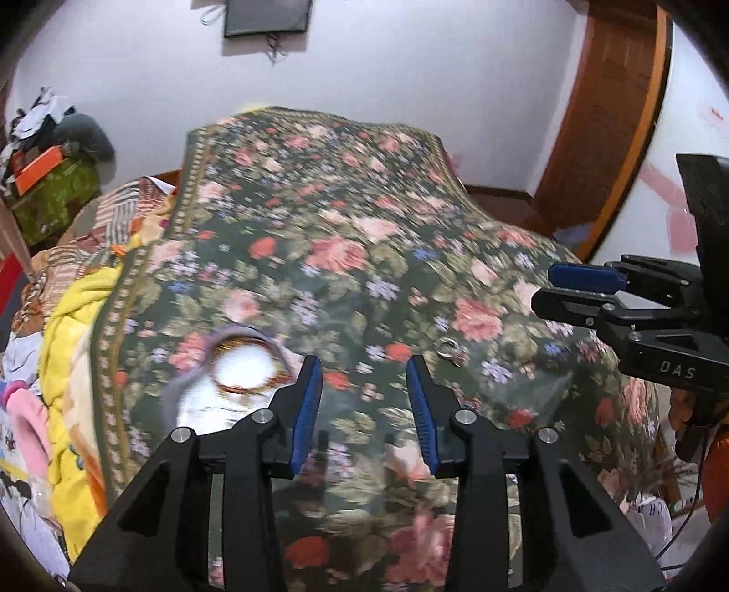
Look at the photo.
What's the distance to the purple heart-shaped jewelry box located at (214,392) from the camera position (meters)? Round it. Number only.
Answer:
0.16
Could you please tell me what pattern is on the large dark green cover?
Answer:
Flowers and leaves
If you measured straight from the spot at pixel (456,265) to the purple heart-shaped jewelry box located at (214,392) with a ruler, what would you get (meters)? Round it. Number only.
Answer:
0.26
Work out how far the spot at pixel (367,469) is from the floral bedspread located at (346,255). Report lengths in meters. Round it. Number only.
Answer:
0.19
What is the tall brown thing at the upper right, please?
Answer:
It is a brown door with its frame.
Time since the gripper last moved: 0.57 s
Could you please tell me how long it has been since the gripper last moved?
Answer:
0.57 s
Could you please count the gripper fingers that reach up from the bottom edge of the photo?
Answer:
There are two gripper fingers reaching up from the bottom edge.
